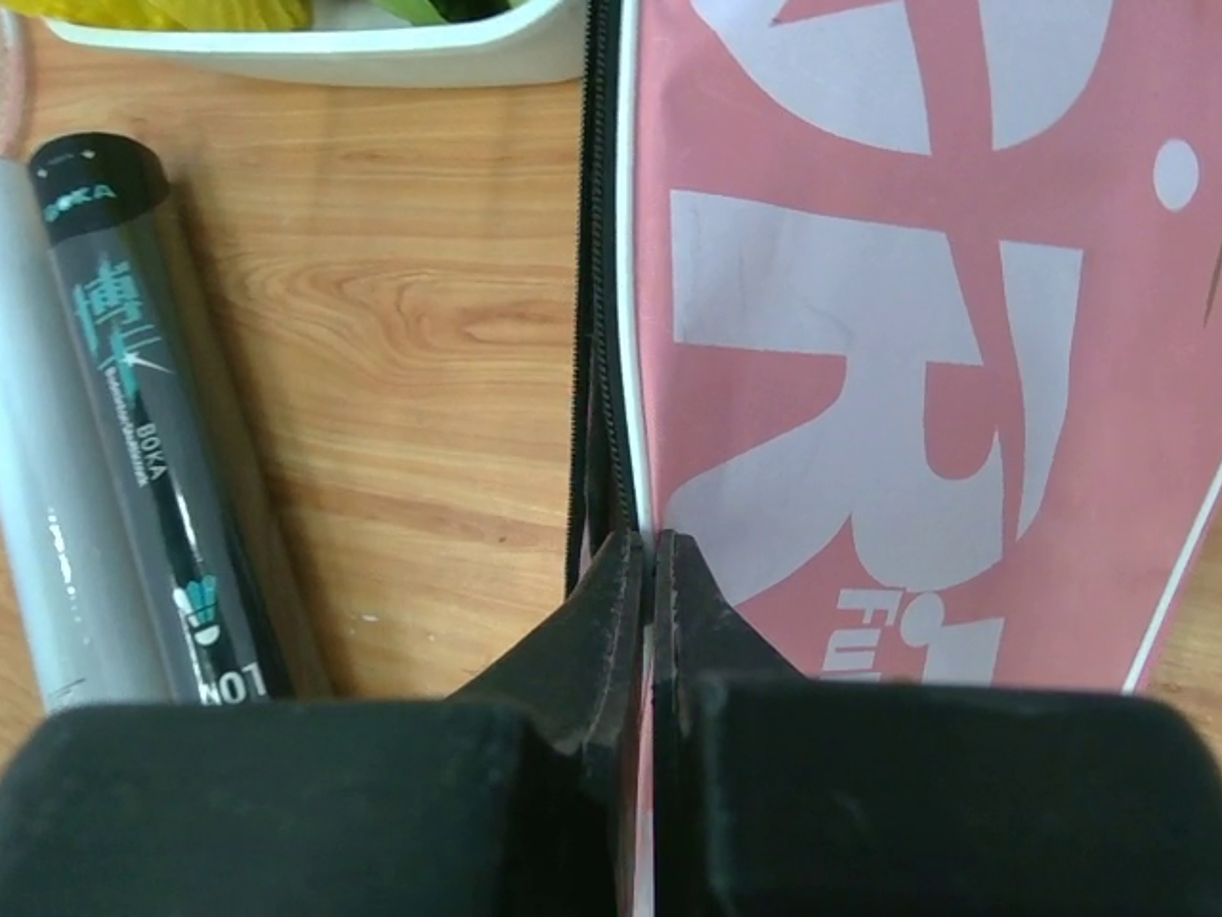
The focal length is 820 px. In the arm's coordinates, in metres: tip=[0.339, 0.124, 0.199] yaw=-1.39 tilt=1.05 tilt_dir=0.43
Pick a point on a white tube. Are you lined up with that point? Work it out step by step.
White tube: pixel (86, 619)
Where the gripper would land if it went straight down: (825, 552)
Offset right in the image ≈ -0.356 m
Offset up in the image ≈ -0.031 m
Image right, in the arm's axes = (cos(yaw), sin(yaw)) = (cos(-1.39), sin(-1.39)) = (0.180, -0.984)
Image up, in the arm's axes = (-sin(yaw), cos(yaw)) = (0.984, 0.180)
Move = offset right * image right + offset up * image up = -0.356 * (0.180, -0.984) + (-0.031) * (0.984, 0.180) = (-0.095, 0.345) m
Target = tip + move = (0.339, 0.124) + (-0.095, 0.345) = (0.244, 0.469) m
Length of the move = sqrt((-0.095)^2 + 0.345^2) = 0.358 m
Lined up (within 0.02 m)? 0.358 >= 0.02, so no
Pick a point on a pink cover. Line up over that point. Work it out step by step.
Pink cover: pixel (991, 201)
Where the gripper would land if it went straight down: (825, 552)
Offset right in the image ≈ 0.066 m
Offset up in the image ≈ 0.076 m
Image right, in the arm's axes = (cos(yaw), sin(yaw)) = (cos(-1.39), sin(-1.39)) = (0.180, -0.984)
Image up, in the arm's axes = (-sin(yaw), cos(yaw)) = (0.984, 0.180)
Move = offset right * image right + offset up * image up = 0.066 * (0.180, -0.984) + 0.076 * (0.984, 0.180) = (0.087, -0.051) m
Target = tip + move = (0.339, 0.124) + (0.087, -0.051) = (0.426, 0.073) m
Length of the move = sqrt(0.087^2 + (-0.051)^2) = 0.101 m
Lined up already (within 0.02 m)? 0.101 >= 0.02, so no
